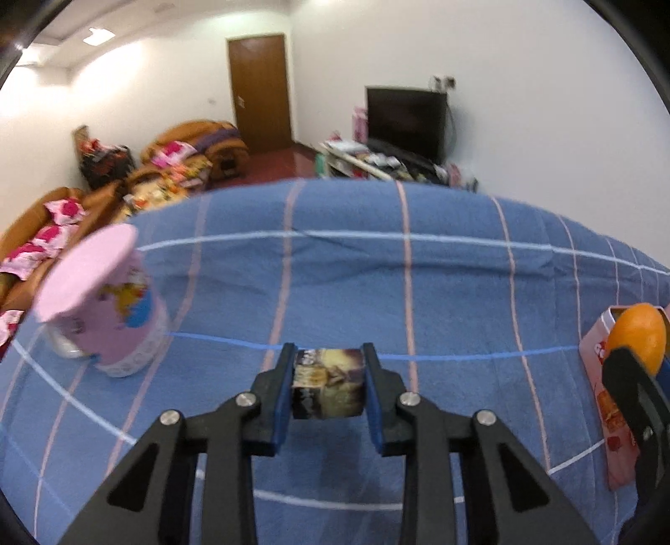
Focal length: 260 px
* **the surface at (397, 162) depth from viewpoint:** 57 inches
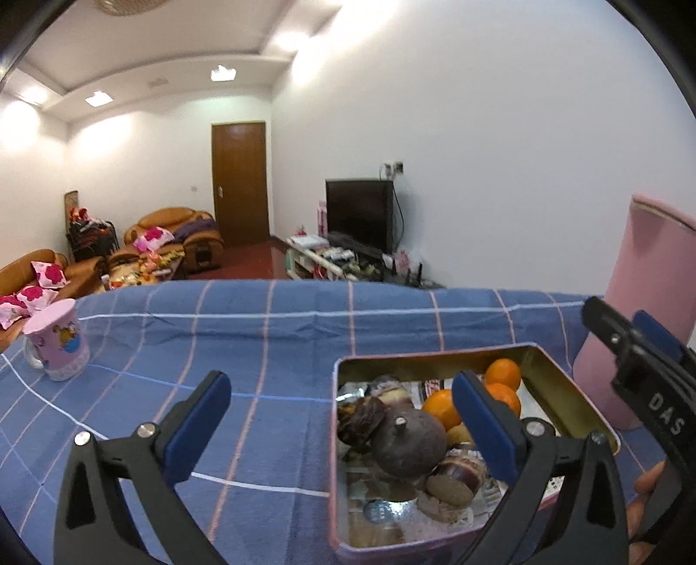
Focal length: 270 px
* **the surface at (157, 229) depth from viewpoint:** 111 inches
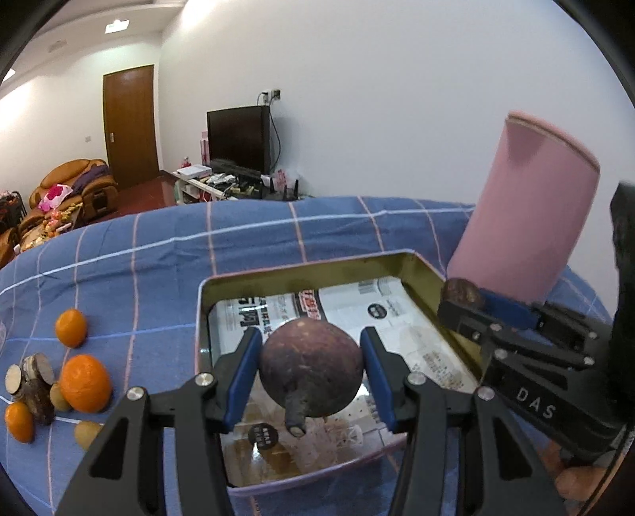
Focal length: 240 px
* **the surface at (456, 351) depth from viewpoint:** 7 inches
